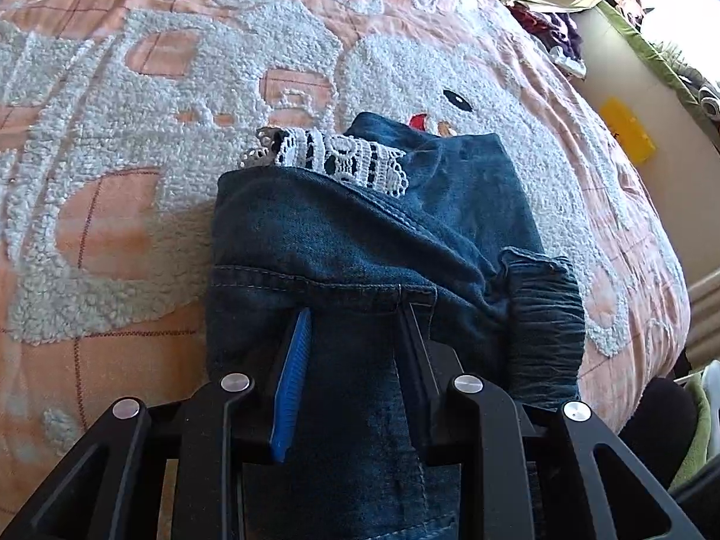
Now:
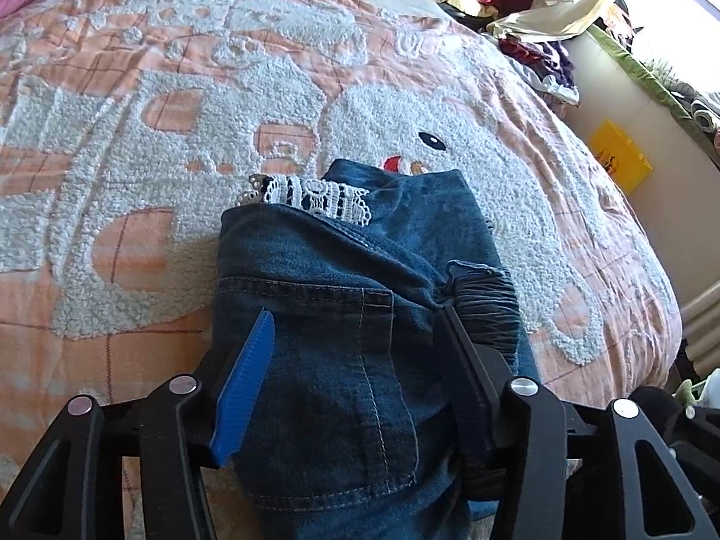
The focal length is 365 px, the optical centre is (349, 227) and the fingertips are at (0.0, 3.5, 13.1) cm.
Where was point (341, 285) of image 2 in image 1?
[373, 282]
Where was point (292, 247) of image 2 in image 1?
[312, 227]
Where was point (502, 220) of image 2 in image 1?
[536, 193]
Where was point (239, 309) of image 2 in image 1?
[246, 308]
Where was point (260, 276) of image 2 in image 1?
[271, 268]
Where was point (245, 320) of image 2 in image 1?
[253, 322]
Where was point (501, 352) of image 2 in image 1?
[561, 369]
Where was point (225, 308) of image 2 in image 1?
[226, 305]
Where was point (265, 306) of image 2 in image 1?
[278, 305]
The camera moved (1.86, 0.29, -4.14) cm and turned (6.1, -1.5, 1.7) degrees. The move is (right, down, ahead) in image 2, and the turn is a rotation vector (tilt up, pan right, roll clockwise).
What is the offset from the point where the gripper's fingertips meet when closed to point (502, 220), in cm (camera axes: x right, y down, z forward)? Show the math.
In image 1: (536, 193)
Lens distortion: too large to triangulate
Estimated depth ~ 29.4 cm
Right of the camera ~ 13.1 cm
Down from the camera ~ -0.6 cm
Offset = (right, down, depth) - fingertips = (13.1, -0.6, 29.4) - (0.0, 3.5, 13.1) = (13.1, -4.1, 16.3) cm
Between the fingers? no
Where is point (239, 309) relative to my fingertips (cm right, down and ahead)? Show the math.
In image 1: (246, 308)
Lens distortion: small
With the camera's turn undone = (246, 308) rotated by (-6.1, 1.5, -1.7) degrees = (256, 352)
Shift in y = 352 - 309 = 43 px
Pixels from centre = 352 - 227 = 125 px
Depth = (focal length * move down - pixels from centre * move ahead) / shift = (365 * 0.29 - 125 * (-4.14)) / 43 = (105.85 - (-517.5)) / 43 = 623.35 / 43 = 14.5 cm
Right of the camera ~ -4.6 cm
Down from the camera ~ 3.4 cm
Offset = (right, down, depth) - fingertips = (-4.6, 3.4, 14.5) - (0.0, 3.5, 13.1) = (-4.6, -0.1, 1.4) cm
Between the fingers? maybe
